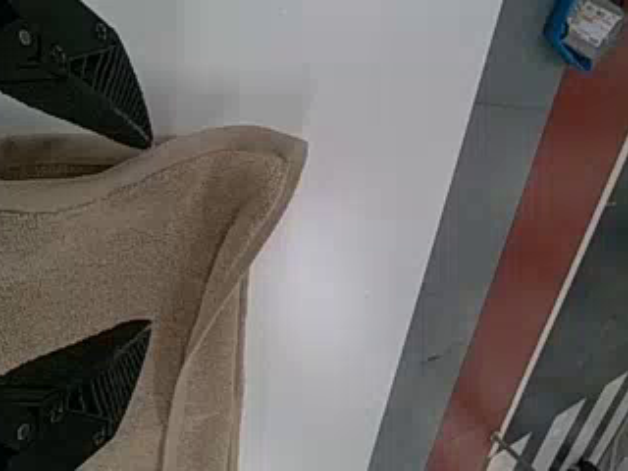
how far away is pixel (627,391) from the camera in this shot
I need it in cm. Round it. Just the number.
512
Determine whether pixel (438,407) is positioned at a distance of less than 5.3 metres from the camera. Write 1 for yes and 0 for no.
1
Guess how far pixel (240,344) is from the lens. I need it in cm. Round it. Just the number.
29
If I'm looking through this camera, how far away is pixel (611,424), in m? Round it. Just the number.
5.41
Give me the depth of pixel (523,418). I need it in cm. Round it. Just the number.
338
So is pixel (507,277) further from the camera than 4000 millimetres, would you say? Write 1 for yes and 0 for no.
0
